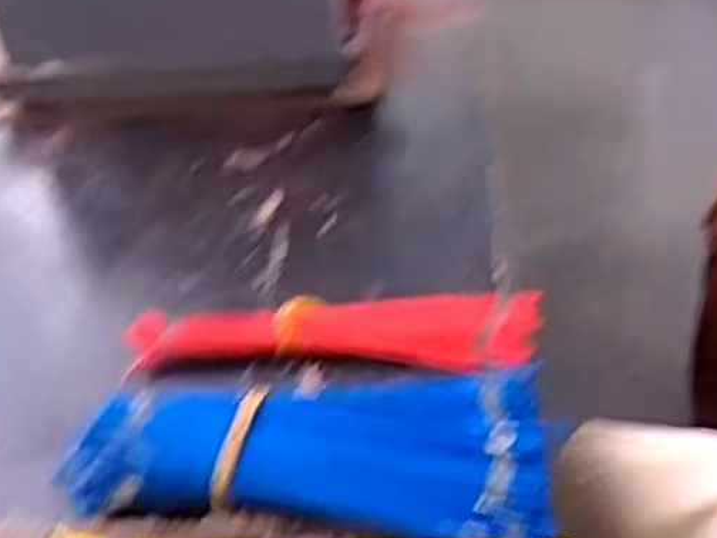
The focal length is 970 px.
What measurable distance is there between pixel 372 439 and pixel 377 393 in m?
0.030

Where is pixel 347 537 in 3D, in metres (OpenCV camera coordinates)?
(-0.004, 0.129, 0.470)

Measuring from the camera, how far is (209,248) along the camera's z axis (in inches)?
27.29

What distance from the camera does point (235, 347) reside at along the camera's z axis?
23.64 inches

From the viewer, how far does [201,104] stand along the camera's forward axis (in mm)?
862

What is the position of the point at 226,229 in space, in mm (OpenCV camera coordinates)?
(-94, -29, 718)

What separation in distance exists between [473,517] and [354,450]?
7.0 centimetres

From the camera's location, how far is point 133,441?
1.630ft

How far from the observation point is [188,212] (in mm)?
717

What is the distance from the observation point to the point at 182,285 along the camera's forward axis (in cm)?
67.4

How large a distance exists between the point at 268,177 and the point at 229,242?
77 millimetres

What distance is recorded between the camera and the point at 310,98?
85.7cm

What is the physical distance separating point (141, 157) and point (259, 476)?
0.395m

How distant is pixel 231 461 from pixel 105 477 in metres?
0.066

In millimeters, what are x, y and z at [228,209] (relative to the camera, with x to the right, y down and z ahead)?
(-97, -45, 746)

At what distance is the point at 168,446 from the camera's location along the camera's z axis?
19.34 inches

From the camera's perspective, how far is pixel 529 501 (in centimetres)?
45.8

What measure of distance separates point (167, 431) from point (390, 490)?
0.385 feet
